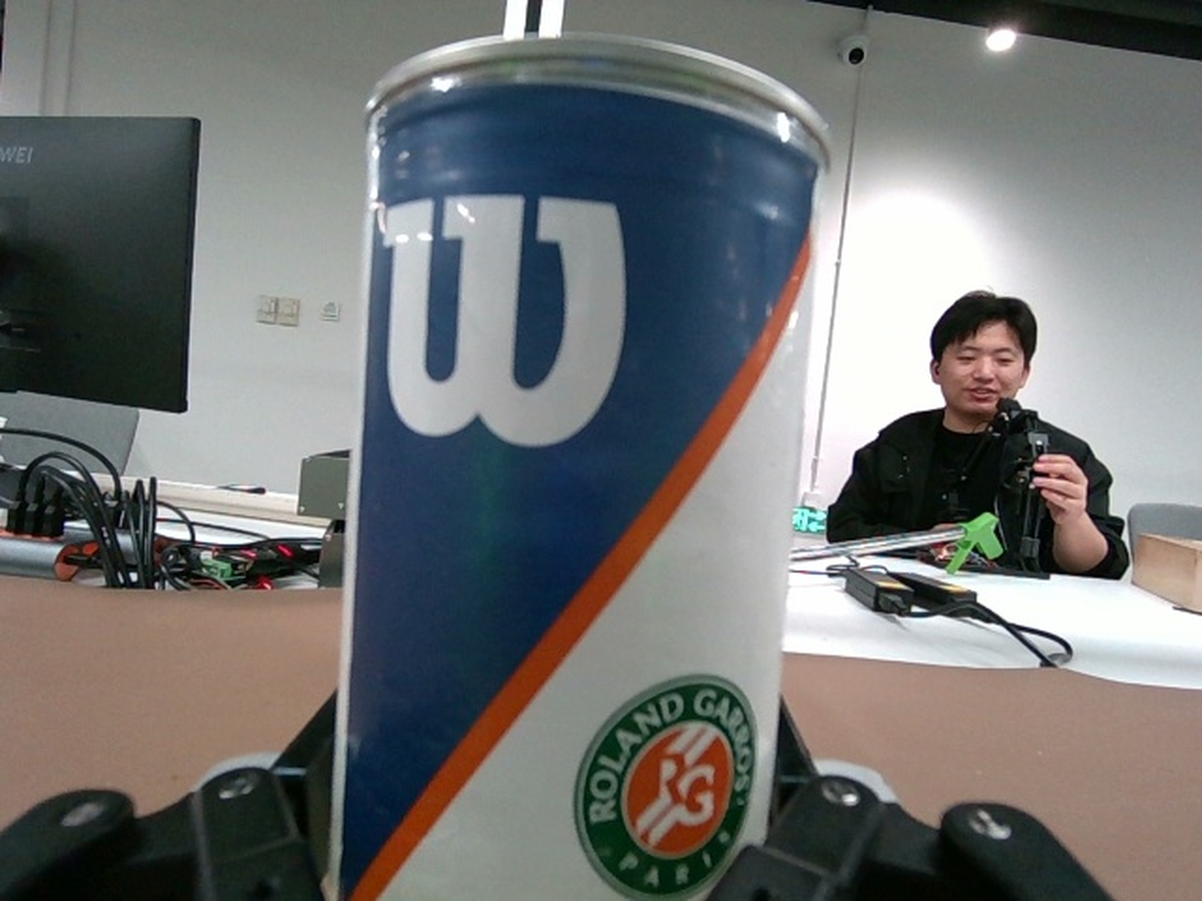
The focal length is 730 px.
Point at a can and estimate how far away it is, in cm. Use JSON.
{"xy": [577, 451], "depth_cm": 8.9}
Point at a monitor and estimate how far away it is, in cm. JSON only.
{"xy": [98, 192], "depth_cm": 78.7}
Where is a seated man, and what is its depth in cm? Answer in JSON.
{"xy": [941, 468], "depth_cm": 142.5}
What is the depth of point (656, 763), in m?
0.10
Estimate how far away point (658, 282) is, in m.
0.09
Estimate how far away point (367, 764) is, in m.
0.10
